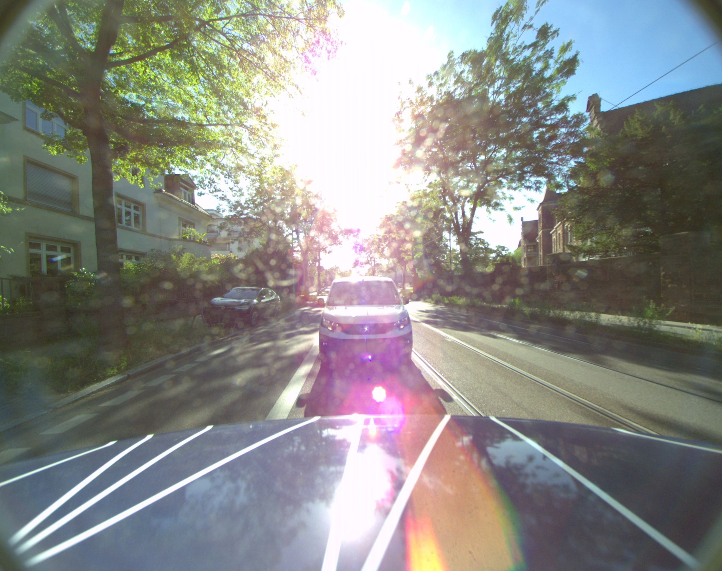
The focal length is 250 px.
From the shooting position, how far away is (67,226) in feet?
39.2

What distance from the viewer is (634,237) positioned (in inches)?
578

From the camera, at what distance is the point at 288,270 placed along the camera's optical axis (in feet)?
99.1

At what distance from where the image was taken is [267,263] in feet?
91.2

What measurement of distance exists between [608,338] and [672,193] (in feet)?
32.2

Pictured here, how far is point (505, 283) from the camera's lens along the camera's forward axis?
16992 mm

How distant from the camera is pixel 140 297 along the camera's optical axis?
9937mm

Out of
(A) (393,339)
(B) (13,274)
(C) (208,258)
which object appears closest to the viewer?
(A) (393,339)

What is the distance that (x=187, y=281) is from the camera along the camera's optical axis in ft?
45.9

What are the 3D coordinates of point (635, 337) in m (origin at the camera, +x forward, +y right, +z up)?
(6.28, 6.77, -1.22)

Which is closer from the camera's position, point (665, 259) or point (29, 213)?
point (665, 259)

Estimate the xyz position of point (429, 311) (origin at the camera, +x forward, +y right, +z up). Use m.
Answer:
(15.59, 4.14, -1.41)

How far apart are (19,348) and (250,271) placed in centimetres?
2111

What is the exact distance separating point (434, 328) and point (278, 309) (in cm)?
808

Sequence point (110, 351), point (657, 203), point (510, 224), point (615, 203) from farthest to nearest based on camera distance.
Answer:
point (510, 224) > point (615, 203) > point (657, 203) > point (110, 351)

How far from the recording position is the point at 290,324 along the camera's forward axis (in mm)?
11686

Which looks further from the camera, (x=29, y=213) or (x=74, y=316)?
(x=29, y=213)

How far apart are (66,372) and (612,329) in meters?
12.6

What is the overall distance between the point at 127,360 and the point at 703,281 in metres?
15.1

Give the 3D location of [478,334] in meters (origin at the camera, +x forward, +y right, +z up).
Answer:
(8.50, 3.88, -1.55)

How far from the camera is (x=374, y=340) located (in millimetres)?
4291

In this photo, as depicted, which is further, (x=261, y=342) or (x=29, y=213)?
(x=29, y=213)

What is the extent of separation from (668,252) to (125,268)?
23.2m
